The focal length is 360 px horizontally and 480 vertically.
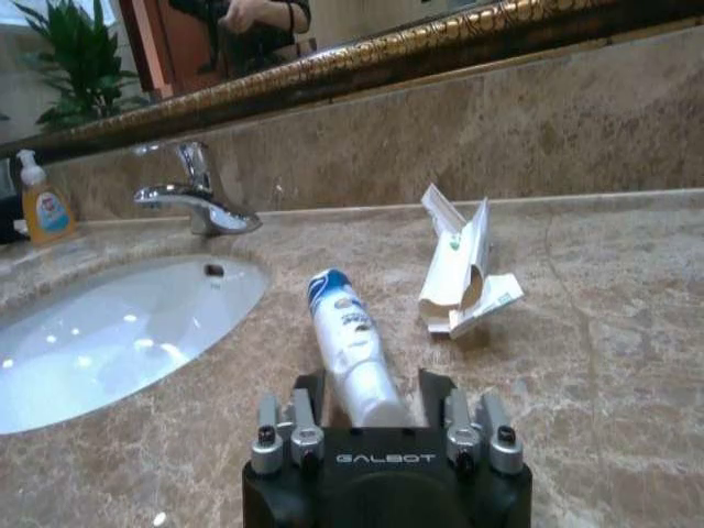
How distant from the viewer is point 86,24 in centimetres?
100.0

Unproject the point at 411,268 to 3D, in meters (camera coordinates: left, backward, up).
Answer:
(-0.057, -0.352, 0.002)

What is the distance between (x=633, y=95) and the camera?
376 millimetres

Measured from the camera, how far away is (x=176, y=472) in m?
0.198

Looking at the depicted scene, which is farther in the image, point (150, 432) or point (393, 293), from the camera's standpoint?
point (393, 293)

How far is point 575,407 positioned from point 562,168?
307 millimetres

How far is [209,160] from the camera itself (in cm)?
56.1

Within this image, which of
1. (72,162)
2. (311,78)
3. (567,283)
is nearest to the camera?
(567,283)

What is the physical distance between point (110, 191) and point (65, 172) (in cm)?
17.6

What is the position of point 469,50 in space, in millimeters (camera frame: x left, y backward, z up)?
(-140, -430, 201)

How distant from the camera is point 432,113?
1.556 ft

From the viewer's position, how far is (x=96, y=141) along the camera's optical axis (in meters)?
0.760

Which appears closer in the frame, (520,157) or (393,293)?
(393,293)

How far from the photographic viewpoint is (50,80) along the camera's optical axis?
1078 mm

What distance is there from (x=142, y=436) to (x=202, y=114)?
536 mm

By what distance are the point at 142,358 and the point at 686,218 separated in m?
0.509

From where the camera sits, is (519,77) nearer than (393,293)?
No

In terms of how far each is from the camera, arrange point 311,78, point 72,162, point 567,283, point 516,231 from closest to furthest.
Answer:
point 567,283
point 516,231
point 311,78
point 72,162

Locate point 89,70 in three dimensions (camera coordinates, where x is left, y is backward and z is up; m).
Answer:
(0.764, -1.031, 0.436)

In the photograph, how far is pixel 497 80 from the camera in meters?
0.429

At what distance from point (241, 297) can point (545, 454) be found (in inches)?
11.68

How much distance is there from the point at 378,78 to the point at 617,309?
0.361 meters

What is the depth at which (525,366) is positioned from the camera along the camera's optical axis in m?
0.219
